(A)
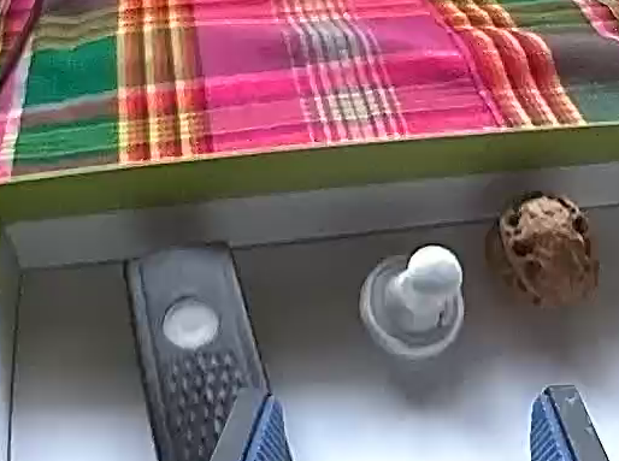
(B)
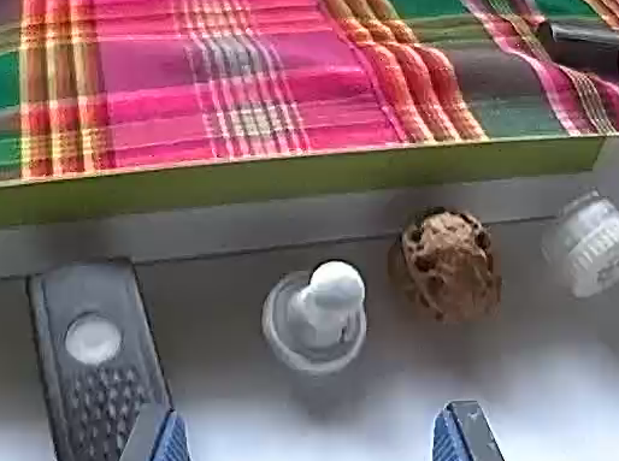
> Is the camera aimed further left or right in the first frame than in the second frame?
Left
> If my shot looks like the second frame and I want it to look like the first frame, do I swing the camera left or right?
Left
